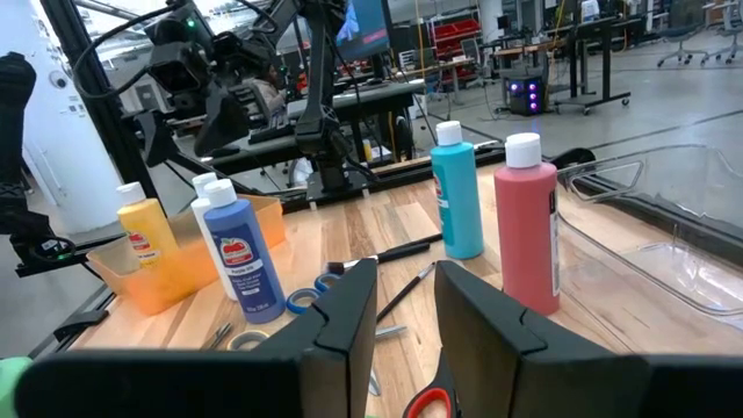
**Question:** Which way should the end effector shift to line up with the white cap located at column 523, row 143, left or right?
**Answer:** right

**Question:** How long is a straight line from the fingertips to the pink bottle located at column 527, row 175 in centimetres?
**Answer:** about 22.5 centimetres

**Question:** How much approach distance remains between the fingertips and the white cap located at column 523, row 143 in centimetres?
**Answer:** about 20.3 centimetres

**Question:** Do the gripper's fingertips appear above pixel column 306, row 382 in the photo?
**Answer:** yes

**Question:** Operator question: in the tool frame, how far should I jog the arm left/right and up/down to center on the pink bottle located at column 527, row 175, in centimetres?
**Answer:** right: 11.3 centimetres; down: 2.3 centimetres

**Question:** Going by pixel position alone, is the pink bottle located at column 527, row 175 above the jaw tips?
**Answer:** yes

